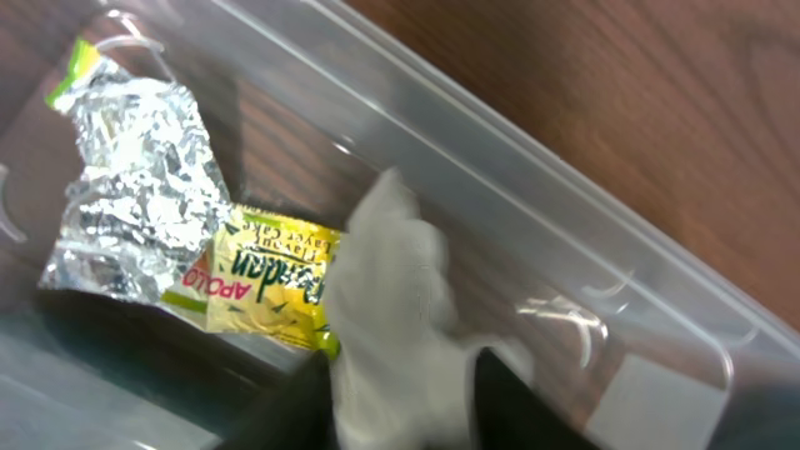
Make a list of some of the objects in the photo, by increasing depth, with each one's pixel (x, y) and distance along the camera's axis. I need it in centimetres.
yellow silver snack wrapper: [149, 196], 16.0 cm
yellow silver snack wrapper: [264, 271], 17.6 cm
white square piece: [648, 405], 18.6 cm
clear plastic container: [635, 340], 21.1 cm

